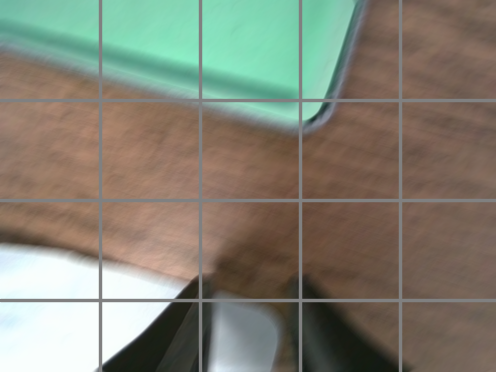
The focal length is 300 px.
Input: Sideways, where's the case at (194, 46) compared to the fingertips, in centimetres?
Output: left by 1.9
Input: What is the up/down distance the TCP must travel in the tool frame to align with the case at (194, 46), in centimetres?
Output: up by 7.1
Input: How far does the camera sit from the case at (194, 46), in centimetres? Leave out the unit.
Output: 9.8
